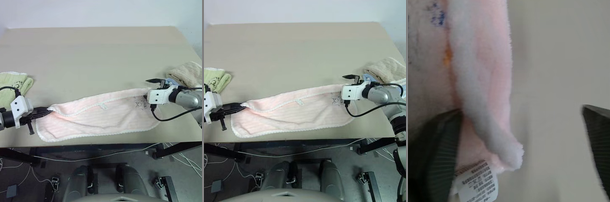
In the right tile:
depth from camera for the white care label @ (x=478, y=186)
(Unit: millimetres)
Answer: 117
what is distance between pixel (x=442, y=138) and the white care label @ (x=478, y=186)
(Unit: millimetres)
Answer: 59
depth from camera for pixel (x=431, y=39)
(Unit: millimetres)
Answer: 85
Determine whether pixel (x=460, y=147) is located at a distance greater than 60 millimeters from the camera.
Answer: Yes.
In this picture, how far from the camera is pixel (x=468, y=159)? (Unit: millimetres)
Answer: 104
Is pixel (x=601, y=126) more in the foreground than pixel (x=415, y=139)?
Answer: No.
